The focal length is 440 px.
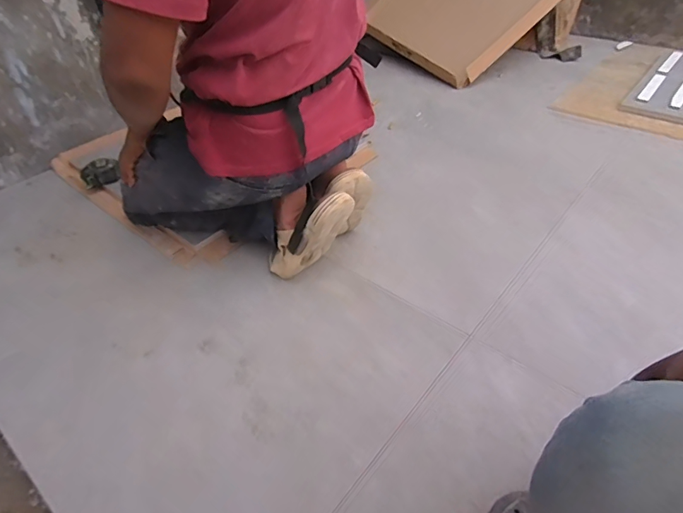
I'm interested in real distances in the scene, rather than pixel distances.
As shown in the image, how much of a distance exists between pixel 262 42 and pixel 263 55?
0.056ft

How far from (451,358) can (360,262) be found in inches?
11.36

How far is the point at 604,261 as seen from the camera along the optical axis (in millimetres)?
877

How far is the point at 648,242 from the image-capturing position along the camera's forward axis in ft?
2.938

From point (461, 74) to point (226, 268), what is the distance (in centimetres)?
108.9

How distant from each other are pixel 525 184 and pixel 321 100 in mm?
611

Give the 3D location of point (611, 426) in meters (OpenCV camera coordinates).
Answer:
(0.121, 0.076, 0.196)

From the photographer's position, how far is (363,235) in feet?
3.070

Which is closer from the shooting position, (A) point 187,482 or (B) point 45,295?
(A) point 187,482

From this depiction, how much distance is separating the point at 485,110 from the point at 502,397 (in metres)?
1.003

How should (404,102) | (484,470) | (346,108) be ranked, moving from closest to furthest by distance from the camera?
(484,470) < (346,108) < (404,102)

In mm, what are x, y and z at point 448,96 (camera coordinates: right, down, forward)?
(353, -527, 1464)

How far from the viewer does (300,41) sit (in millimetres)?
616

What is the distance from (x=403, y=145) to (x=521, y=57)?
723 millimetres

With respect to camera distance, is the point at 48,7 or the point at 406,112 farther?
the point at 406,112

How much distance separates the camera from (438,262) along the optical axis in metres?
0.906

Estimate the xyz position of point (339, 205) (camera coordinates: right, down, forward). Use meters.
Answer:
(-0.004, -0.086, 0.744)

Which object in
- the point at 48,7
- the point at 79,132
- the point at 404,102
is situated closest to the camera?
the point at 48,7

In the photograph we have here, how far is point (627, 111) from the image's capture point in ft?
4.192

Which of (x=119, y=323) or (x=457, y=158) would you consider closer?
(x=119, y=323)

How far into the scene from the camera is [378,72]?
4.853 ft

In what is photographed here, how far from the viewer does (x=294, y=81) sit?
636 millimetres

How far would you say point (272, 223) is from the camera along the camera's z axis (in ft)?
2.738
